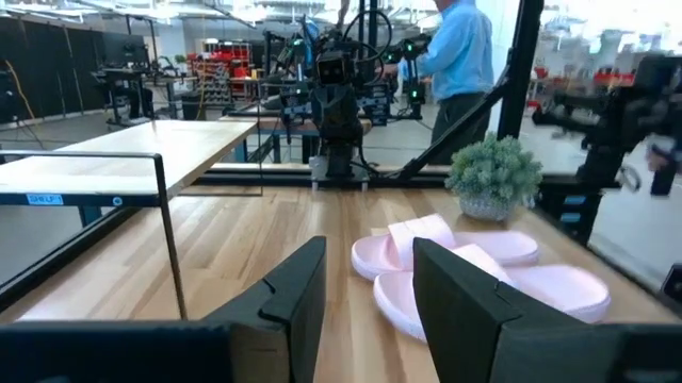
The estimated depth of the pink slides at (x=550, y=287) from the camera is 0.38 m.
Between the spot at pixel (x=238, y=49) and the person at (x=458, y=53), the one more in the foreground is the person at (x=458, y=53).
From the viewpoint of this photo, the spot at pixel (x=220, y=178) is 0.76 m away.
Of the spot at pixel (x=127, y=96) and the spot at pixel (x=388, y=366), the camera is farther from the spot at pixel (x=127, y=96).
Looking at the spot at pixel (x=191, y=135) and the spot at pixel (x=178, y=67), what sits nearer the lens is the spot at pixel (x=191, y=135).
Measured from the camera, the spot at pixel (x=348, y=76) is 0.66 m away.
